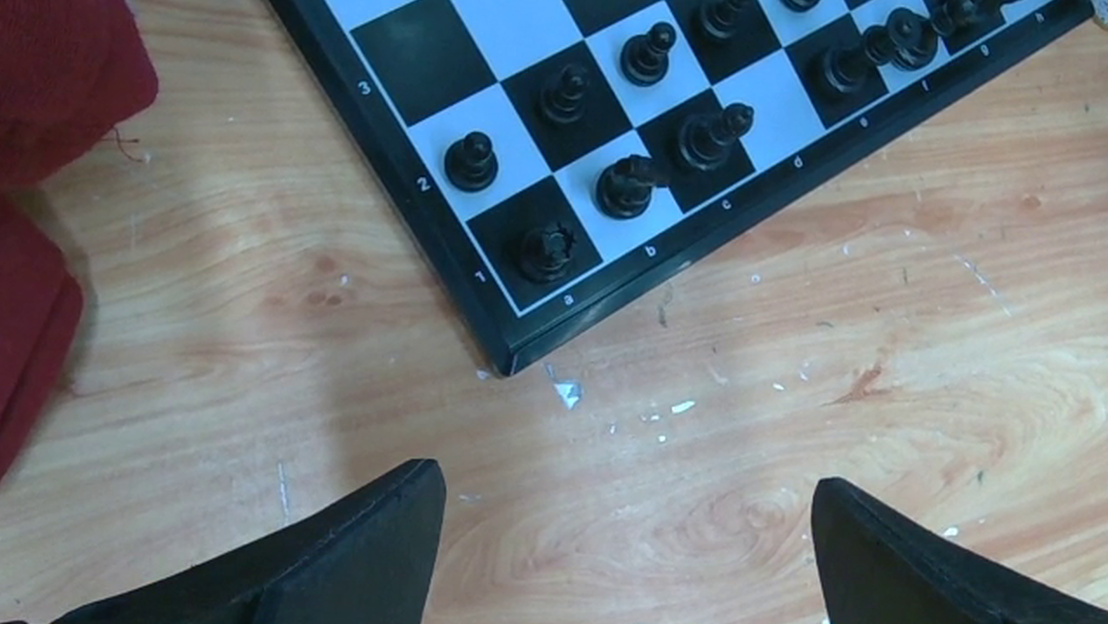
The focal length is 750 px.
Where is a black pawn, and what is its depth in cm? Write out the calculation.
Pixel: (648, 47)
Edges: (637, 84), (655, 24)
Size in the image = sqrt((655 - 637)^2 + (84 - 24)^2) = 63 px
Physical size: about 2.0 cm
Distance = focal length * physical size / size in the image = 750 * 2.0 / 63 = 23.8 cm
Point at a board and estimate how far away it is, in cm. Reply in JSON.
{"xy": [438, 47], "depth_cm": 22.3}
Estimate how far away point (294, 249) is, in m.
0.227
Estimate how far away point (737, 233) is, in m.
0.253
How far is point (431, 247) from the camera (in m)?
0.224
